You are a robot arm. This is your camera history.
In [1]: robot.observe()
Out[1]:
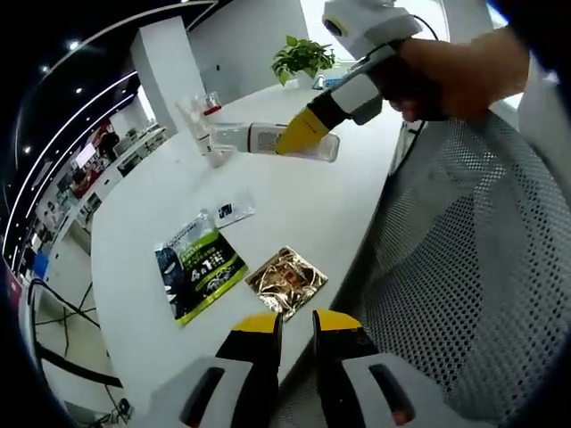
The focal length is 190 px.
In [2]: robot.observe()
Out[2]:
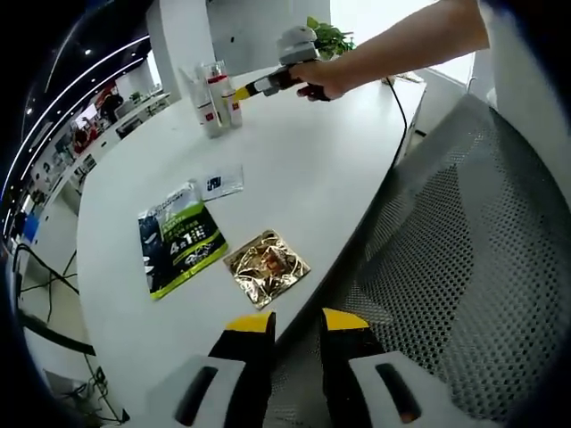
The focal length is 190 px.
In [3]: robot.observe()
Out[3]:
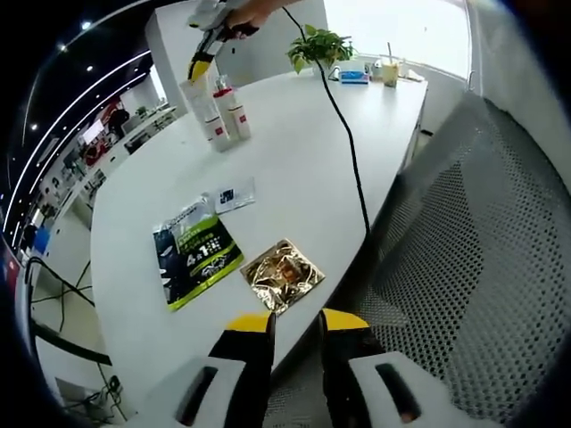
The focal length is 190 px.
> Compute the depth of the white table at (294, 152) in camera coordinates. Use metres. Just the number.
0.317
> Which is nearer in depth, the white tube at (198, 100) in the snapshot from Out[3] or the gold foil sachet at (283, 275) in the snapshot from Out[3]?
gold foil sachet
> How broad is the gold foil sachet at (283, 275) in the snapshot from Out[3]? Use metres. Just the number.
0.062
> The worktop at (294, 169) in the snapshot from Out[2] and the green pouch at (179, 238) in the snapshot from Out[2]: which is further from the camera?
worktop
